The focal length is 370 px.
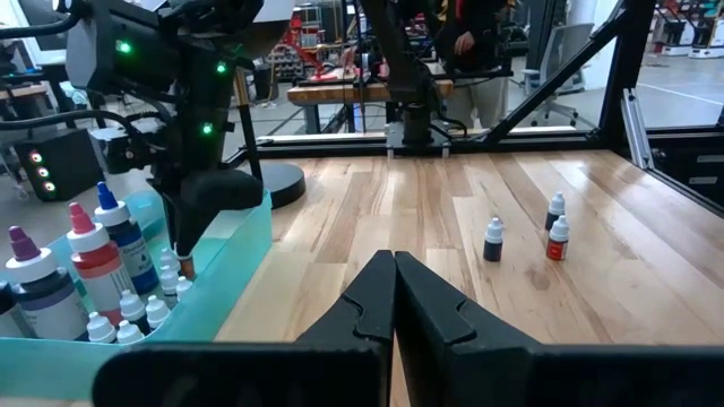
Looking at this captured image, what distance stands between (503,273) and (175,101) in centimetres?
35.4

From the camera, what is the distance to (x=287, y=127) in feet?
10.817

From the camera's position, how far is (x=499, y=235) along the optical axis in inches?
15.28

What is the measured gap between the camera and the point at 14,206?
8.617ft

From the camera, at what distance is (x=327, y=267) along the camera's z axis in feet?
1.343

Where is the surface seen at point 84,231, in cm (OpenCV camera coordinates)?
(-23.6, 2.0, 30.5)

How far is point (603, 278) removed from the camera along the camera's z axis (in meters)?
0.359

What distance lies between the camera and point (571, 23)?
3.977 meters

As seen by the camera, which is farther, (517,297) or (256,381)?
(517,297)

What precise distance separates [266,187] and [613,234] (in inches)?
18.72

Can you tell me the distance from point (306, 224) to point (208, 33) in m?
0.261

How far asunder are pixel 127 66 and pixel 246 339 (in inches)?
9.50

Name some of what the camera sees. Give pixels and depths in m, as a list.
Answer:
- purple-capped large bottle (41,282): 0.275 m

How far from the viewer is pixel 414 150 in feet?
2.370

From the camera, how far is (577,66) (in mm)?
666

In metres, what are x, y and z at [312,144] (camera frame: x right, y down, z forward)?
(-0.115, -0.139, 0.810)

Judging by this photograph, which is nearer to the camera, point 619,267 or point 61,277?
point 61,277

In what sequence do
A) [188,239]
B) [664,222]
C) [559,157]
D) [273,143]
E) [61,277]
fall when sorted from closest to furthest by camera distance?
[61,277], [188,239], [664,222], [559,157], [273,143]
